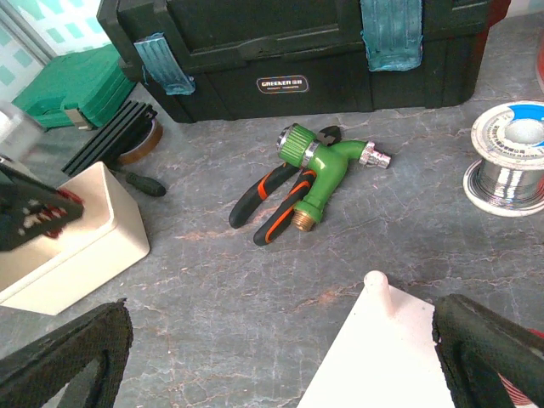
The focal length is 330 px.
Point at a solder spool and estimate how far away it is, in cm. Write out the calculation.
Position in the image: (503, 184)
Edge pixels: (503, 104), (503, 216)
Size in the image = 216 - 104 = 112 px
Physical size ≈ 8.6 cm
Depth = focal length × physical size / size in the image = 330 × 8.6 / 112 = 25.3 cm
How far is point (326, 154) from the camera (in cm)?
31.1
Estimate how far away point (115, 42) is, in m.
0.363
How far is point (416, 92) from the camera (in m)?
0.330
